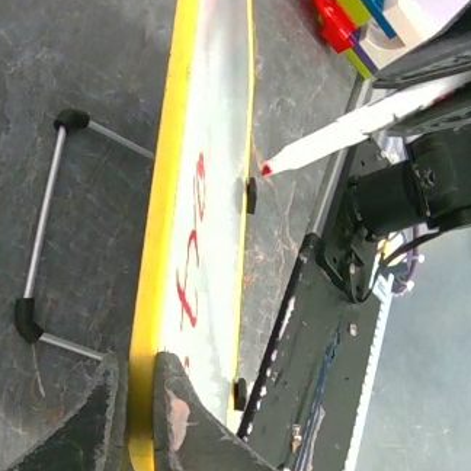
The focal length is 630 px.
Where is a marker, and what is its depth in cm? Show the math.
Pixel: (351, 130)
Edges: (261, 174), (464, 72)
Size in pixels = √((464 - 261)² + (174 - 72)²) = 227 px
Real size ≈ 7.2 cm
Depth = focal length · real size / size in pixels = 630 · 7.2 / 227 = 20.0 cm
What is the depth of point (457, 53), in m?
0.19
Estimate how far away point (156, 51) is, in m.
0.48
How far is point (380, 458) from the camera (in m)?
0.56
